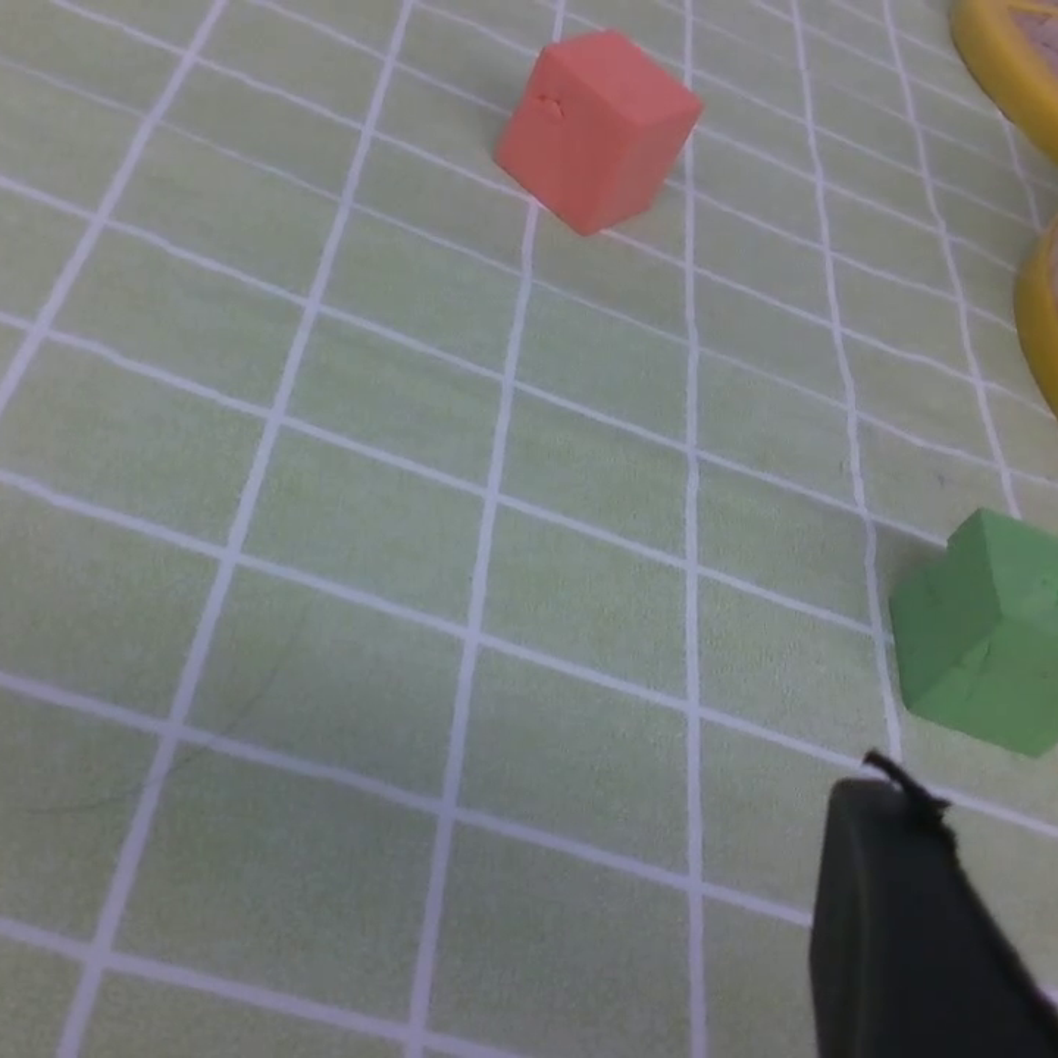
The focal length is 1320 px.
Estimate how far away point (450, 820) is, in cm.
22.9
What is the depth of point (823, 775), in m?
0.271
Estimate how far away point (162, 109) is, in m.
0.326
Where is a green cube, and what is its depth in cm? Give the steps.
Pixel: (1011, 626)
Opposite edges: (973, 737), (1056, 536)
Span in the image = sqrt((1056 - 973)**2 + (737 - 536)**2) = 217 px
Physical span ~ 4.8 cm
Depth = focal length * physical span / span in the image = 1320 * 4.8 / 217 = 29.2 cm
